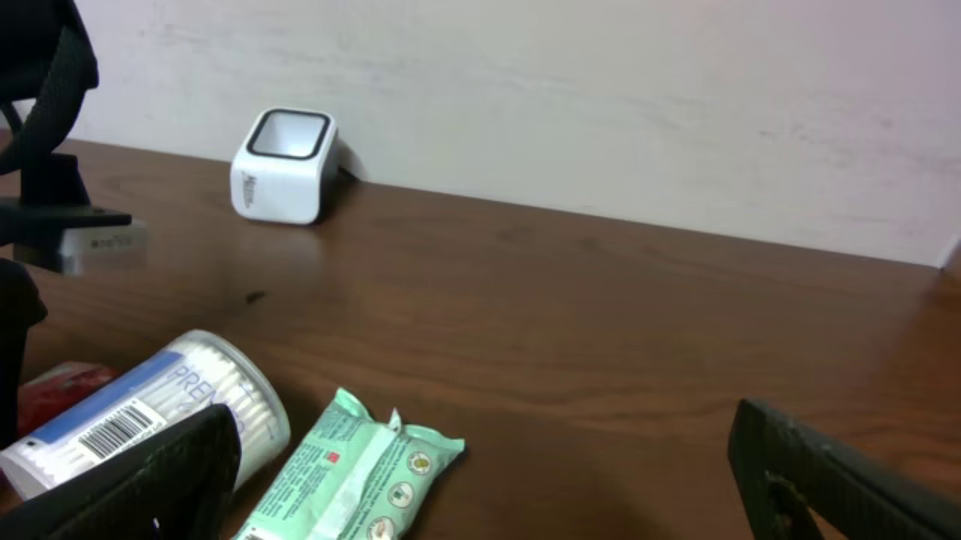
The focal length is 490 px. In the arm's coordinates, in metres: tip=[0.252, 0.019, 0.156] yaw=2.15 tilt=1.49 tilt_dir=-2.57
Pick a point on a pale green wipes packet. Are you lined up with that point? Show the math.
Pale green wipes packet: pixel (362, 470)
Spot straight below the gripper: below the picture
Gap right in the picture ~ -0.043 m
Gap up in the picture ~ 0.091 m
Picture right, in the arm's axes = (cos(yaw), sin(yaw)) = (cos(2.15), sin(2.15)) = (-0.547, 0.837)
Picture up, in the arm's axes = (-sin(yaw), cos(yaw)) = (-0.837, -0.547)
Move = gap right * picture right + gap up * picture up = -0.043 * (-0.547, 0.837) + 0.091 * (-0.837, -0.547) = (-0.053, -0.086) m
Goal = tip + move = (0.252, 0.019) + (-0.053, -0.086) = (0.199, -0.067) m
Length of the move = sqrt((-0.053)**2 + (-0.086)**2) = 0.101 m
Lined up (within 0.02 m)? 0.101 >= 0.02, so no
